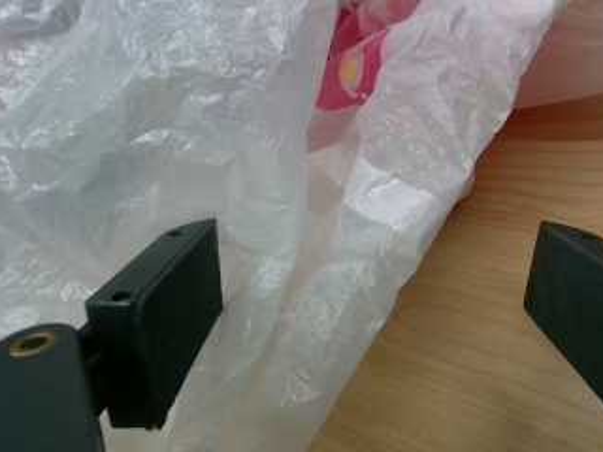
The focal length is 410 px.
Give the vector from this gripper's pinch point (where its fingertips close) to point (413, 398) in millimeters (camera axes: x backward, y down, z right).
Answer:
(-14, 48, 18)

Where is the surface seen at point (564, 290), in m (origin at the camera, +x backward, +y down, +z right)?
(-0.083, 0.014, 0.056)

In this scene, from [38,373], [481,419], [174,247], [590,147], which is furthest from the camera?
[590,147]

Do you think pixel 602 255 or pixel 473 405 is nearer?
pixel 602 255

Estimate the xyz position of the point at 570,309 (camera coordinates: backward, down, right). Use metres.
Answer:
(-0.081, 0.017, 0.056)

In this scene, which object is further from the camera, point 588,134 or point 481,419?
point 588,134

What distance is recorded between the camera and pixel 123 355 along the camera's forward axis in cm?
6.9

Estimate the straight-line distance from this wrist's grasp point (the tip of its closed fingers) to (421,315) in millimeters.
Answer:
47

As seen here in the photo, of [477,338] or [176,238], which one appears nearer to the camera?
[176,238]

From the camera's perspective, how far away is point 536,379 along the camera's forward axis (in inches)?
4.44

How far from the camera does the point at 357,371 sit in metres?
0.14

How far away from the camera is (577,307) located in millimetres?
79

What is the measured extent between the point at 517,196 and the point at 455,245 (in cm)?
3.3

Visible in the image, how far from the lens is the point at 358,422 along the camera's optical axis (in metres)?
0.13

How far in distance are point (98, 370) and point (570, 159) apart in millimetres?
177

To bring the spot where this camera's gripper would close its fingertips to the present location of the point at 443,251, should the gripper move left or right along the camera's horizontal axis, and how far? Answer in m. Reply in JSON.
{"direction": "right", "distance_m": 0.038}

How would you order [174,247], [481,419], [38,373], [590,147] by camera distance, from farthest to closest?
1. [590,147]
2. [481,419]
3. [174,247]
4. [38,373]

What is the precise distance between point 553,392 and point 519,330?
0.02 meters

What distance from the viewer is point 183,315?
83mm

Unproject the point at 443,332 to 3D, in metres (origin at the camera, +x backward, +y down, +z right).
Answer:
(-0.134, 0.036, 0.048)

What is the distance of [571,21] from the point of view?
5.40 inches

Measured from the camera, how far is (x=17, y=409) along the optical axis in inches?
2.05

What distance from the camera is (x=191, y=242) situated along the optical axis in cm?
8.7

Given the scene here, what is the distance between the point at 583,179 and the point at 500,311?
2.64 inches

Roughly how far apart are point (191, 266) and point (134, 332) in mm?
21

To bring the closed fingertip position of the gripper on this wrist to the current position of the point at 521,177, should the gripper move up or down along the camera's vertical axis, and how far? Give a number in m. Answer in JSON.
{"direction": "up", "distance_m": 0.027}

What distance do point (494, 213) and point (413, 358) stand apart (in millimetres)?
68
